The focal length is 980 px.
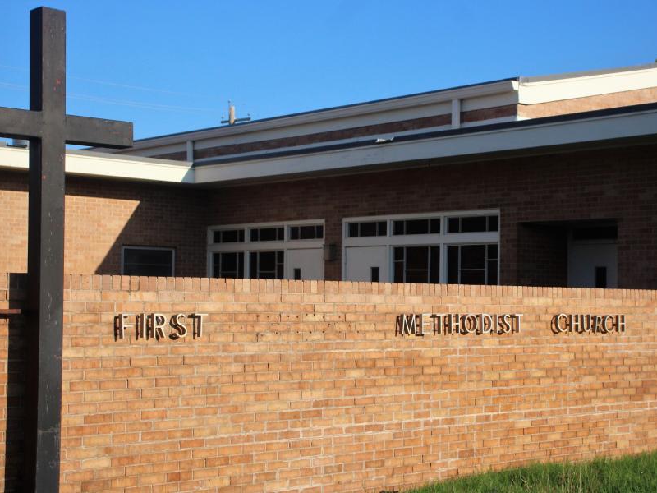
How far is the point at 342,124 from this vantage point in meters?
32.1

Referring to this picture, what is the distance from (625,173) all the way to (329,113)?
17.0m

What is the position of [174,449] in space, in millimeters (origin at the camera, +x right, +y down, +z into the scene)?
(-1232, 1627, 7877)

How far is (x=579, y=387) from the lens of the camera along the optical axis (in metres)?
11.3

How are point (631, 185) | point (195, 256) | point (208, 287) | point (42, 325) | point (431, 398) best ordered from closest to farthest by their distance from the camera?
1. point (42, 325)
2. point (208, 287)
3. point (431, 398)
4. point (631, 185)
5. point (195, 256)

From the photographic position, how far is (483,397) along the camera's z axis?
1028 cm

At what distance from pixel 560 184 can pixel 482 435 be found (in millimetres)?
7400

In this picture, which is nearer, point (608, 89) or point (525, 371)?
point (525, 371)

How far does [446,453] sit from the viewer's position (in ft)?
32.5

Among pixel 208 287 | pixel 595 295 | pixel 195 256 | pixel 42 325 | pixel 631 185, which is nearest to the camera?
pixel 42 325

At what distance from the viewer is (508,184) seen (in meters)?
17.2

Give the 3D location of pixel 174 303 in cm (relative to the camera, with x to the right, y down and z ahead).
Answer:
(-124, 46, 790)

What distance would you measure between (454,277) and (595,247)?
2604mm

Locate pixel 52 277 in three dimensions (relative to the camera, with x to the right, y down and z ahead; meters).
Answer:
(-1.93, 0.21, 6.87)

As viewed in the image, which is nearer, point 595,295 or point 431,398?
point 431,398

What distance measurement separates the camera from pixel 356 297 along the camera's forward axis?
9.21 metres

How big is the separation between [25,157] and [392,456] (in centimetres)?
1202

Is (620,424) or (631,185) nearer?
(620,424)

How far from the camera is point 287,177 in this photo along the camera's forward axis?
2048 cm

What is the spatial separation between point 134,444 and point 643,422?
276 inches

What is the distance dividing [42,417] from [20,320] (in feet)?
2.33

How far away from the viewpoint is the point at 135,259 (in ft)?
71.0

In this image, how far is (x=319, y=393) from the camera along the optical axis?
8908 millimetres
